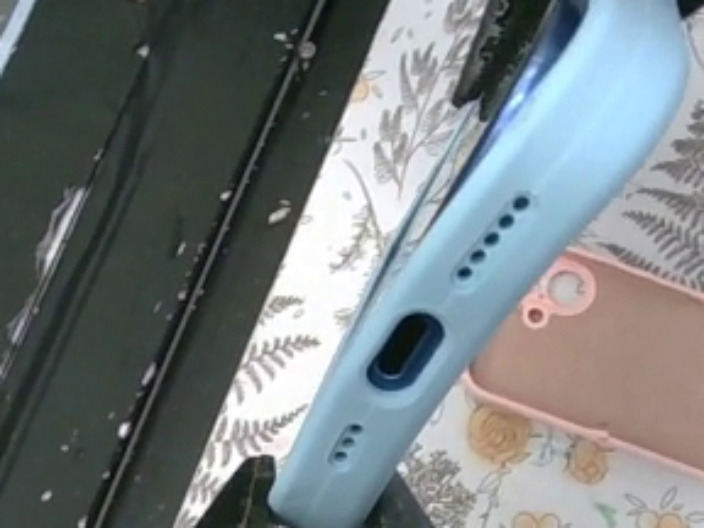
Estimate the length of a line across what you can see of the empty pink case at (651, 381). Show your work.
Real size ≈ 7.5 cm
Endpoints: (628, 448), (684, 287)
Size in pixels = √((684 − 628)² + (448 − 287)²) = 170 px
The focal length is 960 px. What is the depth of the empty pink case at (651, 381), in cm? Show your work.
Distance = focal length × real size ÷ size in pixels = 960 × 7.5 ÷ 170 = 42.4 cm
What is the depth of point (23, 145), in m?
0.433
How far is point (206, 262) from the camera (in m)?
0.429
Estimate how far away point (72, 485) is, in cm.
41.2
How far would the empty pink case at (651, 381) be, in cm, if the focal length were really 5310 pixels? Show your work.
Distance = focal length × real size ÷ size in pixels = 5310 × 7.5 ÷ 170 = 234.3 cm
